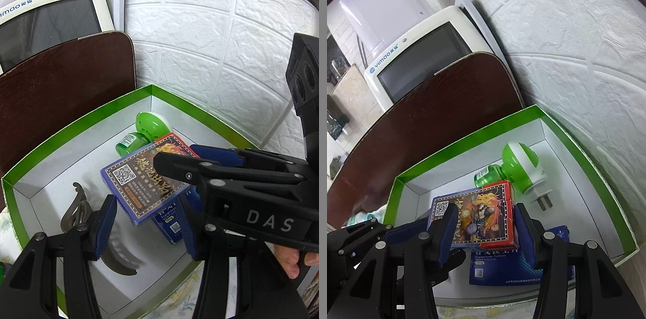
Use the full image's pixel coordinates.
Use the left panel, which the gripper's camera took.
the green-rimmed box at x=86, y=141 depth estimate: 196mm
farther of pixel x=213, y=42 and the dark wooden board at x=25, y=105: Pixel x=213, y=42
pixel x=259, y=164/pixel x=226, y=57 farther from lens: Pixel x=226, y=57
lens-to-pixel x=269, y=149 distance: 182mm
pixel x=142, y=230 range from camera: 161mm
lens-to-pixel x=96, y=232 distance: 69mm
pixel x=47, y=187 depth value: 172mm
